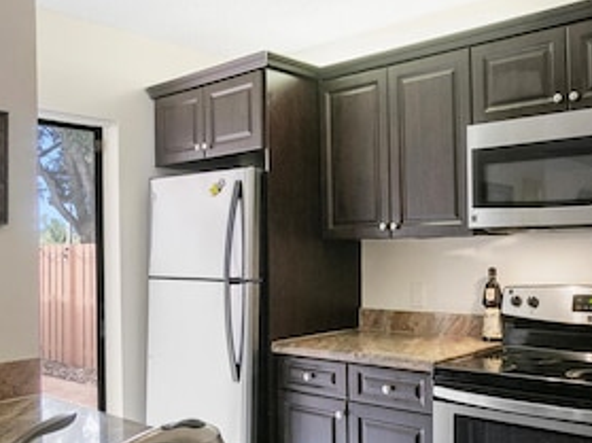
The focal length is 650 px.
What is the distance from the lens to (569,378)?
2.13 m

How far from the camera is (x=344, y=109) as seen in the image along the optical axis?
316cm

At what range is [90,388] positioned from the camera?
3536 mm

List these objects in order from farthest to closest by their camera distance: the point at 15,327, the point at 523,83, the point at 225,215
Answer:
the point at 225,215
the point at 523,83
the point at 15,327

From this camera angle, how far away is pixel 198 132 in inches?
133

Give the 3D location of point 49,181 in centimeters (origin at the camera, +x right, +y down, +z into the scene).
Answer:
(-124, -21, 347)

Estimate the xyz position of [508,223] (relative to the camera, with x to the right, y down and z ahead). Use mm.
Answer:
(848, 8, 2533)

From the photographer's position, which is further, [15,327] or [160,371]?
[160,371]

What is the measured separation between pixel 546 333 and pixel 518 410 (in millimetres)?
611

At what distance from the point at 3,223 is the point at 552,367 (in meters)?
1.89

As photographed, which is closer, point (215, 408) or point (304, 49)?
point (215, 408)

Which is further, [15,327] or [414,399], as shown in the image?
[414,399]

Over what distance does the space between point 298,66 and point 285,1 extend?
0.31 m

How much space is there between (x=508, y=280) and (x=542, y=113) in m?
0.81

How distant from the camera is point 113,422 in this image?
5.72 feet

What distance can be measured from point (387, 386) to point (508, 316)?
0.65 m

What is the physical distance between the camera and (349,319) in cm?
338

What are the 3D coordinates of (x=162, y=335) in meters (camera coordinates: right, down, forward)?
(-0.65, 0.57, 3.33)

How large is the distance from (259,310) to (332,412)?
1.79 feet

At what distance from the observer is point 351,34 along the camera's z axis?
3578mm

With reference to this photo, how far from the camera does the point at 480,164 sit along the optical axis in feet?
8.58

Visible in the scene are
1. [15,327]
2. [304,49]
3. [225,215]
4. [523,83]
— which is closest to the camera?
[15,327]

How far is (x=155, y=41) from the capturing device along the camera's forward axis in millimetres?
3692
